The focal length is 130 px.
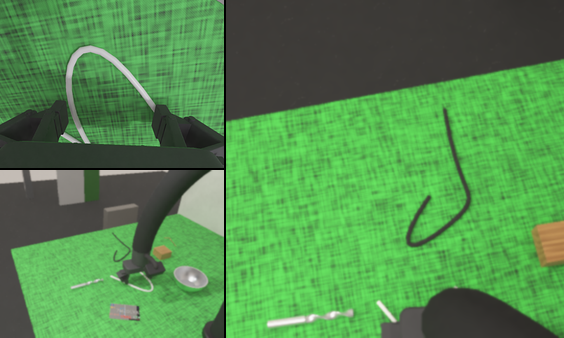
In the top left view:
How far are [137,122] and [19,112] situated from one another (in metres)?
0.12

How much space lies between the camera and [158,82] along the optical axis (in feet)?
0.37

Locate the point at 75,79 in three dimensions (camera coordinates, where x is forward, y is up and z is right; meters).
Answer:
(0.115, 0.004, -0.032)

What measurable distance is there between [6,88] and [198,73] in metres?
0.17

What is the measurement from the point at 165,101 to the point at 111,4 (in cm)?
9.2

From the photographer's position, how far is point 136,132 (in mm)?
138

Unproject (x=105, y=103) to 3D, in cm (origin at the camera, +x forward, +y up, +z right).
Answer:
(12.5, -1.9, -0.6)

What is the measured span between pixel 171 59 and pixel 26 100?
13.8cm

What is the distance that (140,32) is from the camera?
0.10 m

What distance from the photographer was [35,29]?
3.91 inches

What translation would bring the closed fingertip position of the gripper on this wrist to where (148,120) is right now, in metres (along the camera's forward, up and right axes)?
(0.010, -0.009, 0.038)

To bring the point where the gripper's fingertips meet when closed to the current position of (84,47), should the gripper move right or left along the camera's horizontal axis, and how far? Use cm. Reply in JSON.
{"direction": "left", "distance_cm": 2.0}

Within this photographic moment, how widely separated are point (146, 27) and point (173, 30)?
20mm

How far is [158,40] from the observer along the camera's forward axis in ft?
0.32

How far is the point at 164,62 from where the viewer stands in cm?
10.5

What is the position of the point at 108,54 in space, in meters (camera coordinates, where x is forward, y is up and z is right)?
(0.100, 0.023, -0.003)

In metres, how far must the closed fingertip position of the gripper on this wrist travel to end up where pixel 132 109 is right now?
0.02

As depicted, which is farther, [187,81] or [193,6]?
[187,81]

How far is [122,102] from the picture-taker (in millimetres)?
123

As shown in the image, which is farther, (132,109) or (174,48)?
(132,109)

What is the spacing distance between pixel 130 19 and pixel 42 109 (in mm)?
117

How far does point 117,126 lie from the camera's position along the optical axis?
13.6 cm

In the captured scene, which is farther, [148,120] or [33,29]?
[148,120]

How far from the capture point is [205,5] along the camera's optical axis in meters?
0.09
